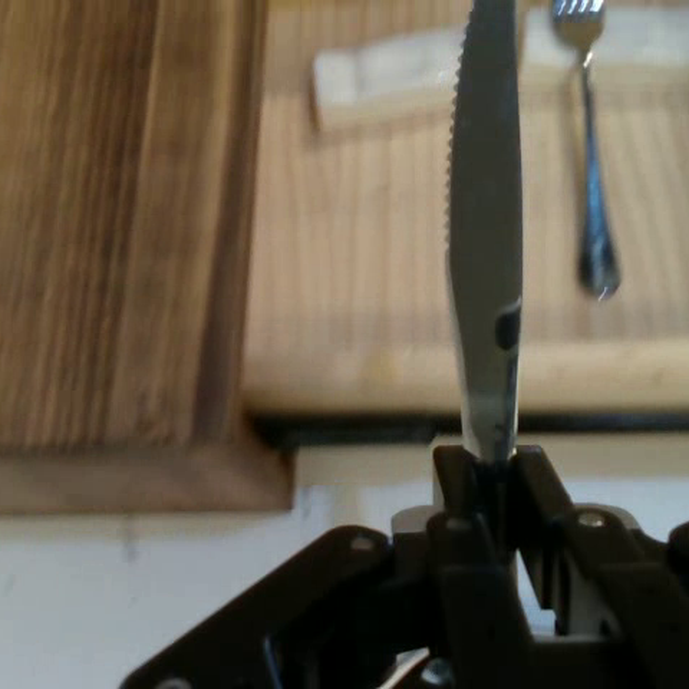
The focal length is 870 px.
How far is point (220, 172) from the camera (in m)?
0.378
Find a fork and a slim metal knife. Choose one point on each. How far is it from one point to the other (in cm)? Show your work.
Fork: at (600, 280), depth ≈ 44.8 cm
Slim metal knife: at (485, 180), depth ≈ 14.6 cm
Gap in the image plane ≈ 11.1 cm
Depth gap = 44.8 - 14.6 = 30.2 cm
Distance = sqrt(gap in the image plane^2 + depth gap^2) = sqrt(11.1^2 + 30.2^2) = 32.2 cm
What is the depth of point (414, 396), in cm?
36.4
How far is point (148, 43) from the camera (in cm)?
40.9
